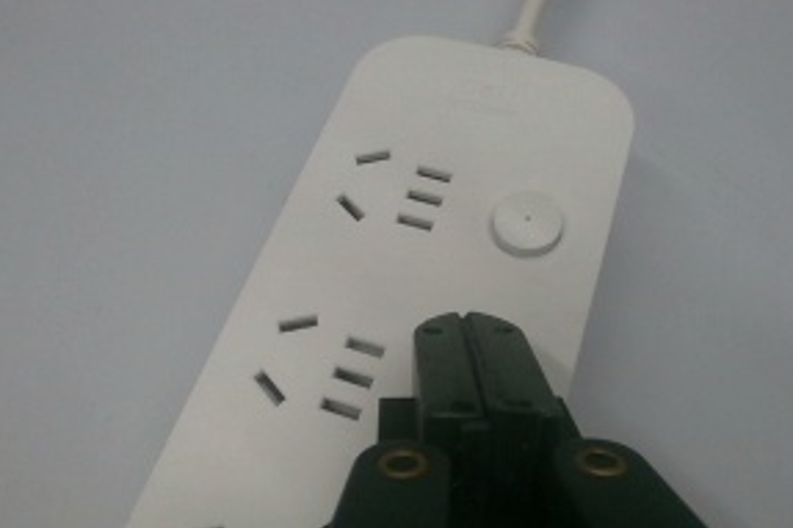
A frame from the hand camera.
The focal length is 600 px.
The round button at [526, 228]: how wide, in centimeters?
Around 1.4 centimeters, I'd say.
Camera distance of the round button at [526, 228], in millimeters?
The depth is 121 millimeters.
